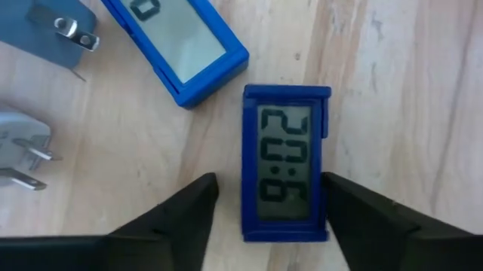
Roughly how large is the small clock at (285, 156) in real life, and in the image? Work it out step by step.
True size: about 5.6 cm
Edge pixels: (283, 242), (287, 85)
Size in the image = sqrt((287 - 283)^2 + (242 - 85)^2) = 157 px
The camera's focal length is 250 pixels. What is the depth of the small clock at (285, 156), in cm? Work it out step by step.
Distance from the camera = focal length * true size / size in the image = 250 * 5.6 / 157 = 8.9 cm
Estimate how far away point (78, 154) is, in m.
0.106
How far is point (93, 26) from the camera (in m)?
0.102
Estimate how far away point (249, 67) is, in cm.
10.4
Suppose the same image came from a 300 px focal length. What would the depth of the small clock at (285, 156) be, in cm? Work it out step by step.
Distance from the camera = focal length * true size / size in the image = 300 * 5.6 / 157 = 10.7 cm
